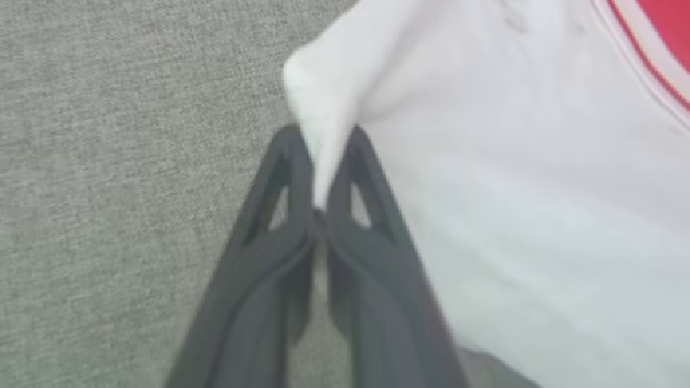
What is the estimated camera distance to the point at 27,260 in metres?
0.15

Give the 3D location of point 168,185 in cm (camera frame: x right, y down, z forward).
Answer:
(-4.3, -0.2, 16.2)

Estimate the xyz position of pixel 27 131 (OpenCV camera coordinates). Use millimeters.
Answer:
(-80, -16, 164)

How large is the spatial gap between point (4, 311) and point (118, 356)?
0.03m

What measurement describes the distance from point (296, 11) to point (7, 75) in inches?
3.09

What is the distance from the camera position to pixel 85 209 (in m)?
0.16

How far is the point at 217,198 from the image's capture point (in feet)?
0.53

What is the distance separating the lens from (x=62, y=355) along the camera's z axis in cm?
15.0

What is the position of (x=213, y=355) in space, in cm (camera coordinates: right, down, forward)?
(-1.3, 1.6, 6.8)

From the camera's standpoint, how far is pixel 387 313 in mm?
73

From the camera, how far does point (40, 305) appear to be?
15.2 cm

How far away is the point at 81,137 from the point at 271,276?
108mm

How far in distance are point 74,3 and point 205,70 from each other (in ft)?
0.14

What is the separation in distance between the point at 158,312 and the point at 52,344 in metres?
0.02

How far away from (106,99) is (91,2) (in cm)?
3.2

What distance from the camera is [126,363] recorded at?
151mm

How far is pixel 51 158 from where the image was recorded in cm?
16.2

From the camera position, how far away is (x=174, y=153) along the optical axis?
16.4cm
